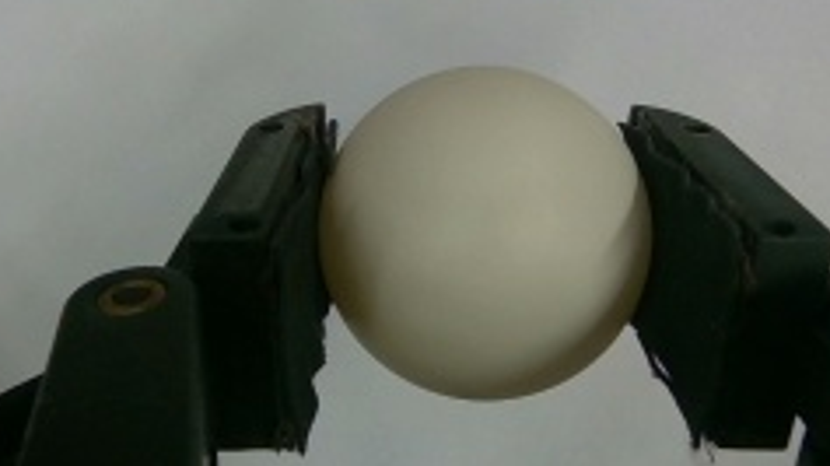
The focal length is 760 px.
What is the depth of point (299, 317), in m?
0.084
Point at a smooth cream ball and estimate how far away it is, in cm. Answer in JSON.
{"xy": [485, 229], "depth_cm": 8.5}
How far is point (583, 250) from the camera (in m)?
0.086
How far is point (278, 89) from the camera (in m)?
0.248
